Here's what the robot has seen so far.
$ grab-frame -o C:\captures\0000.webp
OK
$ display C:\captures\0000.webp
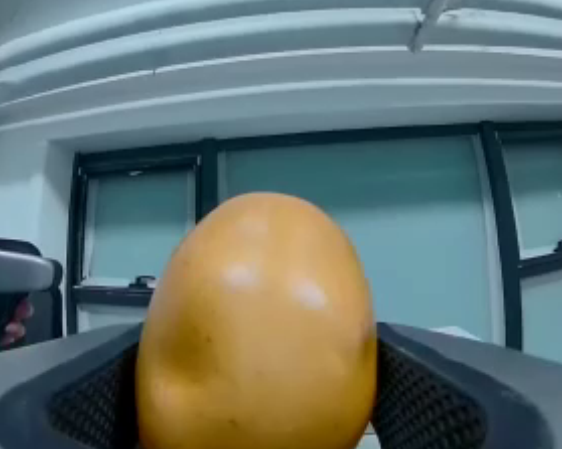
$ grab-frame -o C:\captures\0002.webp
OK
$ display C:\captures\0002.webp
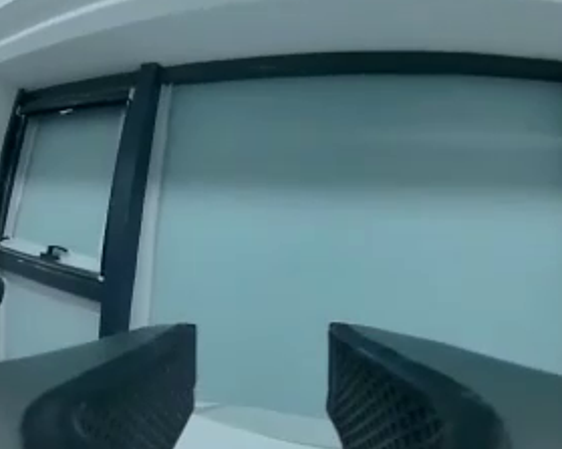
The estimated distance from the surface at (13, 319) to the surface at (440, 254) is 1.9 m.
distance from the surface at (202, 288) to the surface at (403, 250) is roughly 0.7 m
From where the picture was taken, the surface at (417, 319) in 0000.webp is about 1.7 m away.
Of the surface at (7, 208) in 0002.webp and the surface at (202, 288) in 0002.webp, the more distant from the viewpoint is the surface at (7, 208) in 0002.webp.
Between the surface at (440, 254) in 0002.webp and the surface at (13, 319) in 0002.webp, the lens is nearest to the surface at (440, 254) in 0002.webp.
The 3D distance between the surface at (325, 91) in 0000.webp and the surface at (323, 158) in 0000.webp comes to 0.4 m.
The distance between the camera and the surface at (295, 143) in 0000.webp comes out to 1.8 m.
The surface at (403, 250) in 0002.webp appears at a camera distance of 1.0 m.
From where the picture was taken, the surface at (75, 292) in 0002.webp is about 1.1 m away.
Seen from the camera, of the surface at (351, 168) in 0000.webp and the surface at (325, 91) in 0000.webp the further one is the surface at (351, 168) in 0000.webp.
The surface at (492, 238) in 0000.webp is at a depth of 1.7 m.
